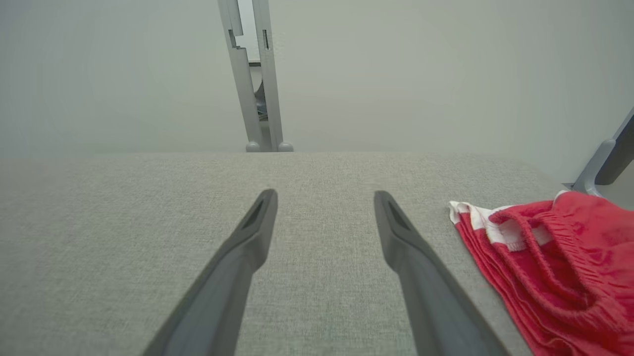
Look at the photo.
Q: Depth estimate for pixel (355,207), please. (in cm)
A: 24.5
Q: How far does pixel (509,16) lie from the point of view of this shot? (in cm)
A: 48.4
Q: Tell me if pixel (312,77) is farther away than pixel (109,186). Return a boolean.
A: True
